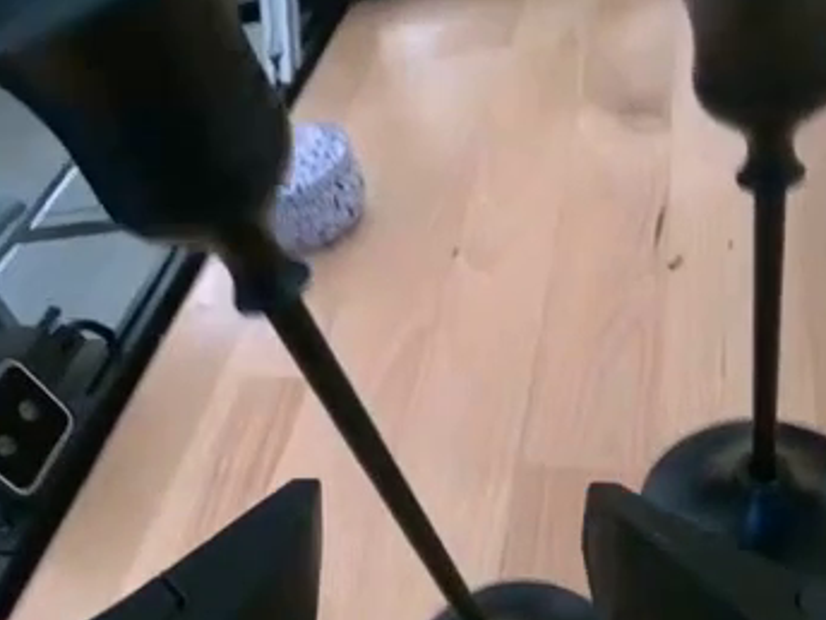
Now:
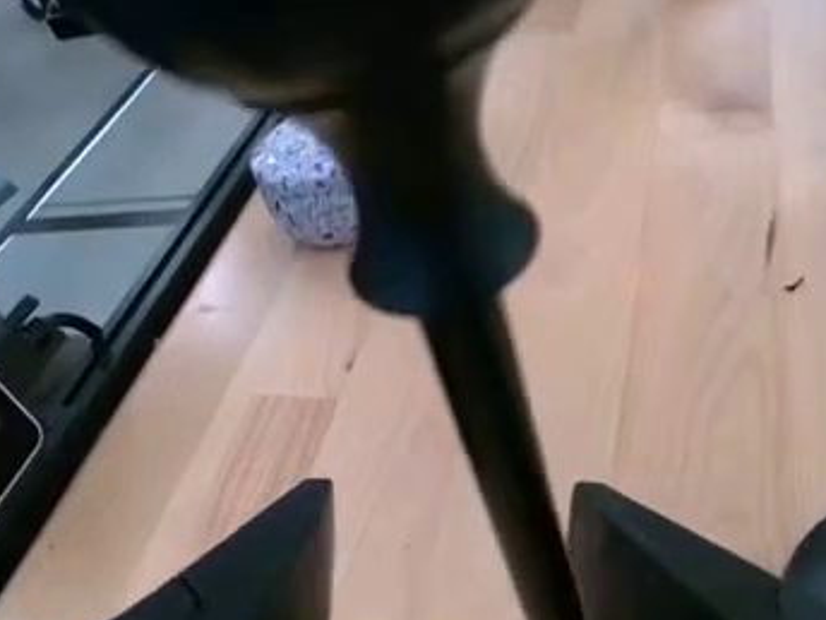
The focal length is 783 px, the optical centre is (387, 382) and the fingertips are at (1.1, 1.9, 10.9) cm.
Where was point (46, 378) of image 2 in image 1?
[71, 373]
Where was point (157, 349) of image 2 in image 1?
[161, 344]
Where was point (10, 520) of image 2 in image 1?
[51, 489]
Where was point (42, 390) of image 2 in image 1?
[69, 383]
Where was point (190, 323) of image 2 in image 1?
[189, 319]
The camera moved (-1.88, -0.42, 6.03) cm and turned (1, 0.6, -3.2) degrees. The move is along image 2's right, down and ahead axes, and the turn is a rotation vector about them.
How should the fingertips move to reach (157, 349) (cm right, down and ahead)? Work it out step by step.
In image 1: (161, 344)
Lens distortion: small
With the camera's turn undone = (161, 344) rotated by (-1, -0.6, 3.2) degrees = (154, 345)
Disparity in y = 345 - 349 = -4 px, too small to triangulate
Depth by eye ≈ 31.8 cm
Right of the camera = (x - centre x) * depth / focal length = (157 - 387) * 31.8 / 783 = -9.3 cm
Down from the camera = (y - centre y) * depth / focal length = (349 - 382) * 31.8 / 783 = -1.3 cm
From the fingertips = (right, down, depth) - fingertips = (-9.3, -1.3, 31.8) - (1.1, 1.9, 10.9) = (-10.4, -3.2, 20.9) cm
Would the fingertips close on that exact spot? no
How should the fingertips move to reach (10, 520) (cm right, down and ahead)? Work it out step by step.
In image 1: (51, 489)
Lens distortion: small
With the camera's turn undone = (51, 489) rotated by (-1, -0.6, 3.2) degrees = (35, 484)
Disparity in y = 484 - 520 = -36 px
Pixels from centre = 484 - 382 = 102 px
Depth = (focal length * move down - pixels from centre * move ahead) / disparity = (783 * (-0.42) - 102 * 6.03) / (-36) = (-328.86 - 615.06) / (-36) = -943.92 / (-36) = 26.2 cm
Right of the camera = (x - centre x) * depth / focal length = (10 - 387) * 26.2 / 783 = -12.6 cm
Down from the camera = (y - centre y) * depth / focal length = (520 - 382) * 26.2 / 783 = 4.6 cm
From the fingertips = (right, down, depth) - fingertips = (-12.6, 4.6, 26.2) - (1.1, 1.9, 10.9) = (-13.7, 2.7, 15.3) cm
Would the fingertips close on that exact spot? no
